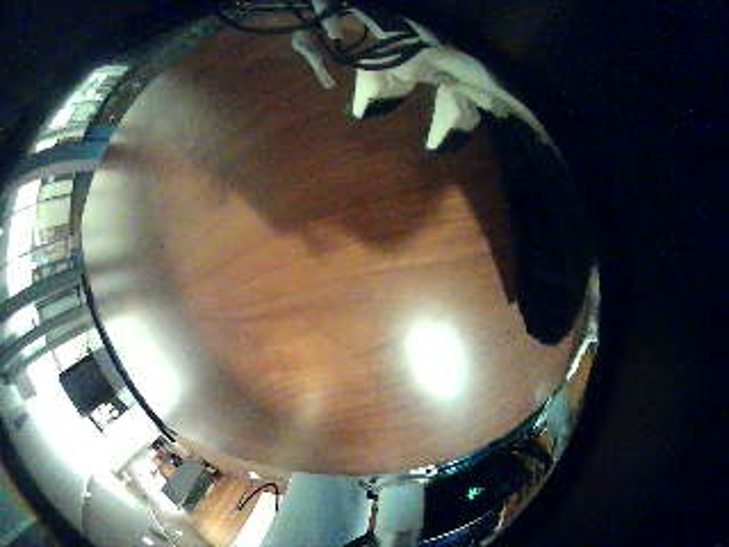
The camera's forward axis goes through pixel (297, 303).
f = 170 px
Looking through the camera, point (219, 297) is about 4 inches away.
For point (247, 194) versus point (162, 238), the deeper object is point (162, 238).
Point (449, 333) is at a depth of 3 inches.
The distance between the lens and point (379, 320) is 3 inches.
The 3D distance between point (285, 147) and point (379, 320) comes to 4 inches.
